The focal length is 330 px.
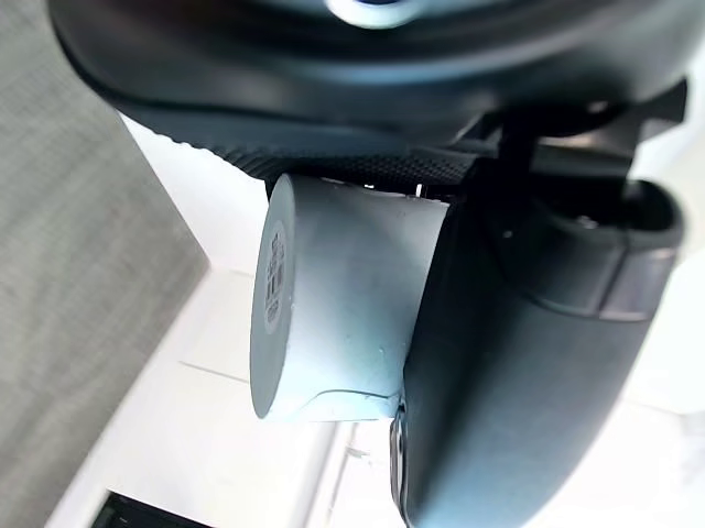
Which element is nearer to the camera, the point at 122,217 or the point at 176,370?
the point at 122,217

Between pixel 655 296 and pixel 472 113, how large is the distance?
0.04 m

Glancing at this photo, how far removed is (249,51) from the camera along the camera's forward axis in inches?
1.60

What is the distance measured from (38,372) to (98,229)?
40.1cm

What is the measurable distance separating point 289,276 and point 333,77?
45 millimetres

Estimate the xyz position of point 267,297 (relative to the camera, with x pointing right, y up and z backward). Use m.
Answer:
(-0.031, -0.005, -0.098)

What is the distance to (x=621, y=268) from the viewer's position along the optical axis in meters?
0.04

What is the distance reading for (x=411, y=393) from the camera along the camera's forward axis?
0.07 m

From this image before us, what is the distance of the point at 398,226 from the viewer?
0.08 meters

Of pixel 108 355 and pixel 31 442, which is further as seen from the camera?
pixel 108 355

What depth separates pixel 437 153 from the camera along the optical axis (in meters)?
0.07

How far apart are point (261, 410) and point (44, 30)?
1017 millimetres

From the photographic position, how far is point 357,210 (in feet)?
0.27

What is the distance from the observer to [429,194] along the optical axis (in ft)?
0.31

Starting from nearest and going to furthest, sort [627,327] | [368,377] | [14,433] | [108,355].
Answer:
1. [627,327]
2. [368,377]
3. [14,433]
4. [108,355]

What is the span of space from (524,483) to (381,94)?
0.230ft

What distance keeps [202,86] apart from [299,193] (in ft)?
0.12

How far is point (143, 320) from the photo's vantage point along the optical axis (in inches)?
45.38

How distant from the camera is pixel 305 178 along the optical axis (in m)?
0.09

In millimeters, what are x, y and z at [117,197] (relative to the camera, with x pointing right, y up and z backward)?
(-717, 233, -932)

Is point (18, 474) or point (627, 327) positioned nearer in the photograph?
point (627, 327)

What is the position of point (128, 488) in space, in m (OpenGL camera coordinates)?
(-0.750, -0.651, -1.009)

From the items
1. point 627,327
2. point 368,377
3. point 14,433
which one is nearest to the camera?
point 627,327
